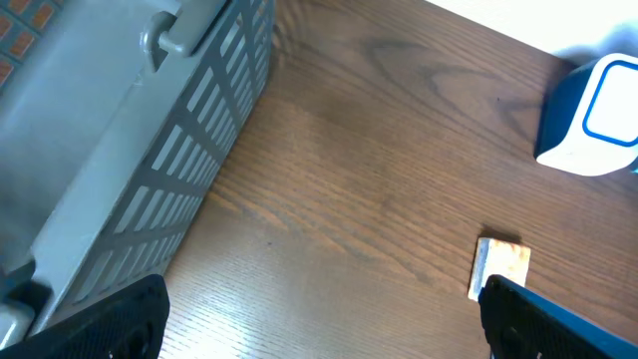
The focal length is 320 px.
[request] Looking at this photo, what's the depth of the spot at pixel x=308, y=57?
[reply] Somewhere near 399 millimetres.
[request] How far does the camera sit from the spot at pixel x=542, y=309?
[reply] Looks like 69 millimetres.
[request] Of the spot at pixel x=334, y=319 and the spot at pixel x=49, y=241, which sits deeper in the scene?
[reply] The spot at pixel x=334, y=319 is further.
[request] Of the spot at pixel x=152, y=91 and the spot at pixel x=282, y=55, which has the smaller depth?
[reply] The spot at pixel x=152, y=91 is closer.
[request] How far is the spot at pixel x=18, y=272 from me, looking through this camera?
[reply] Depth: 134 millimetres.
[request] What's the 3D distance the spot at pixel x=282, y=55 to the spot at pixel x=152, y=91?
[reply] Somewhere around 263 millimetres.
